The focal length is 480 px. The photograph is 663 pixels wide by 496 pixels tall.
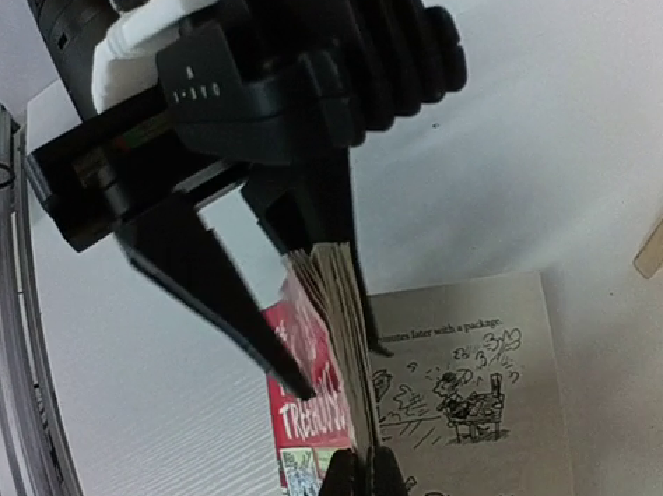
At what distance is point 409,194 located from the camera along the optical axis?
0.972ft

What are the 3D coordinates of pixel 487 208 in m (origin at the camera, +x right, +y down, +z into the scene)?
(0.094, -0.023, 0.278)

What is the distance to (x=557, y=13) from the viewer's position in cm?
33.3

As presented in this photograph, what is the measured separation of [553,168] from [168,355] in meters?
0.272

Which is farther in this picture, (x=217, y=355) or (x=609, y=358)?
(x=217, y=355)

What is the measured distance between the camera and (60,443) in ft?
0.934

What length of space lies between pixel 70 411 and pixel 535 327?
0.991ft

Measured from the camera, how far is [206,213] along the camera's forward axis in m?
0.331

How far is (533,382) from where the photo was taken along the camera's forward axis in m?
0.196

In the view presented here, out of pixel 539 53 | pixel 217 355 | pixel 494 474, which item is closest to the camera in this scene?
pixel 494 474

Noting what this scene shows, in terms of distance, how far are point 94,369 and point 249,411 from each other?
125 mm

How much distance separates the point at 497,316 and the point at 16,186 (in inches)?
18.09

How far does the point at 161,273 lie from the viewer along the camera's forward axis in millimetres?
123

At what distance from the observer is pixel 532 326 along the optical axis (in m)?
0.212

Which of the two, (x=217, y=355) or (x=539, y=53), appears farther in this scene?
(x=539, y=53)

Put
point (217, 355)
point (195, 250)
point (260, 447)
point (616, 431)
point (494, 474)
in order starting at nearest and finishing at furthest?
point (195, 250) < point (494, 474) < point (616, 431) < point (260, 447) < point (217, 355)

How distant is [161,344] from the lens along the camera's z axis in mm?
297

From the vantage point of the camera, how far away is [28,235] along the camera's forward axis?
1.245 feet

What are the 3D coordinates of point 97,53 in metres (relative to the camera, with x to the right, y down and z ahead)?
(-0.068, -0.054, 0.119)

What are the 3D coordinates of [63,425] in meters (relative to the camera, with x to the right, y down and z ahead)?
(-0.190, 0.126, 0.290)

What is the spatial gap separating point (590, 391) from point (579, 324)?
38 millimetres

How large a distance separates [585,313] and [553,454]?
8.7 cm

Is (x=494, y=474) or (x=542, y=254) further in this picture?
(x=542, y=254)
